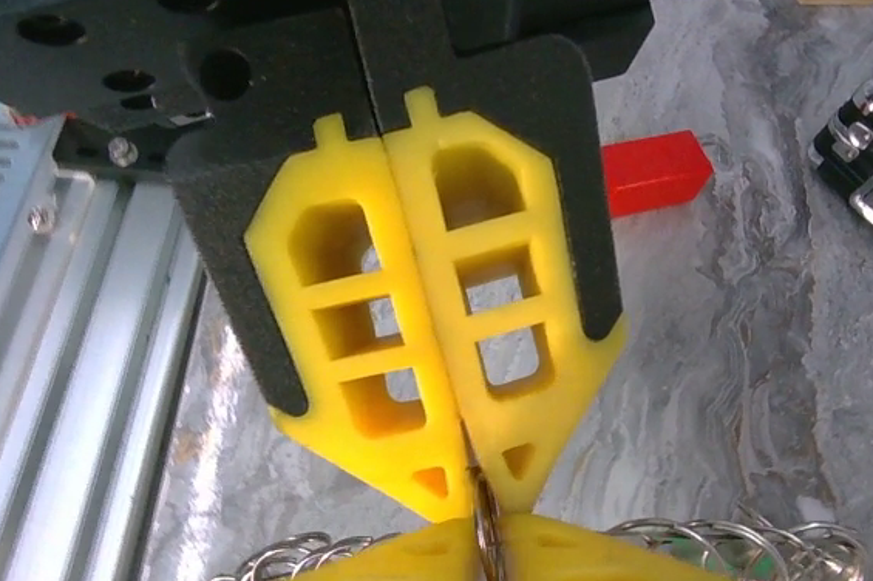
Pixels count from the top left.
Because of the red block near column 657, row 172, which side of the frame is the risky lane, right or left?
Right.
Bucketing x into two bins where bin 0 is the right half, which does the red block near column 657, row 172 fall in, column 0 or column 1?
Column 0.
